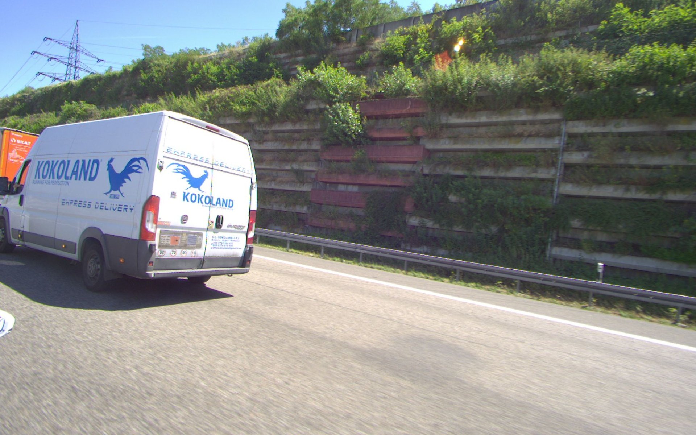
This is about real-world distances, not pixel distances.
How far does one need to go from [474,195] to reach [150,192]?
13.6m

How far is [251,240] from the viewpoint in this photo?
4.94 meters

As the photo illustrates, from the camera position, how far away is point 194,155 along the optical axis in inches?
175

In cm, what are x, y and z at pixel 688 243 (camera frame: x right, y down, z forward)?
(1101, 49, 1161)

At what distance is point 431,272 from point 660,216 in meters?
8.05

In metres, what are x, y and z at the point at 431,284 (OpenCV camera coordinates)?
(2.62, 1.76, 11.39)

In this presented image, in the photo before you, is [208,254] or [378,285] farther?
[378,285]

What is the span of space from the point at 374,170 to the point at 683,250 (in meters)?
12.5

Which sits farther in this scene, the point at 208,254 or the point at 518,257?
the point at 518,257

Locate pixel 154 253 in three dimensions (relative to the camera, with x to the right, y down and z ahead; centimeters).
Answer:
(-251, 33, 461)

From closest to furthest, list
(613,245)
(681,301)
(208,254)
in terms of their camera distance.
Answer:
(208,254), (681,301), (613,245)

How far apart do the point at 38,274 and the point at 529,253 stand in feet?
48.6

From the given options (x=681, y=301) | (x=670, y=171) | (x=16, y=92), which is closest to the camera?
(x=681, y=301)

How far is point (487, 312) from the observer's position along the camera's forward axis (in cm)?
794

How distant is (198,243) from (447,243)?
1303 cm

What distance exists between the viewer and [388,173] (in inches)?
714

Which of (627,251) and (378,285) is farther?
(627,251)

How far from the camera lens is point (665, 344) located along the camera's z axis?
719 cm

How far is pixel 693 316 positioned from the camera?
10.5 m

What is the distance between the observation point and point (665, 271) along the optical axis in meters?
12.2

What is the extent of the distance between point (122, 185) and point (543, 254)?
14.1 metres

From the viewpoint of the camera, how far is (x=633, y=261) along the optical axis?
41.2 ft

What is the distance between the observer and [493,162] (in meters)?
15.6
